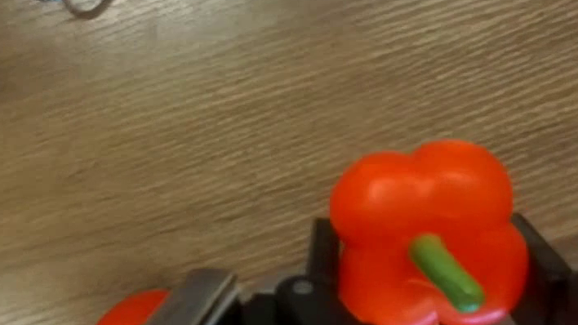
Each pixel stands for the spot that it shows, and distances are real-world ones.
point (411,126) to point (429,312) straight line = 14 cm.
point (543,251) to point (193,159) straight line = 18 cm.
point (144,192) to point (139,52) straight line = 6 cm.
